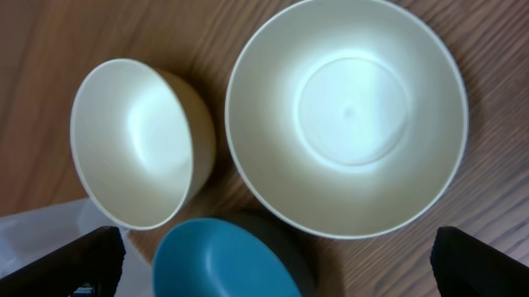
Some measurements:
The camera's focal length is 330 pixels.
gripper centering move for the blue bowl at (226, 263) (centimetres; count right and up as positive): [-5.3, -21.7]
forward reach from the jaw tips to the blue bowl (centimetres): 19.2
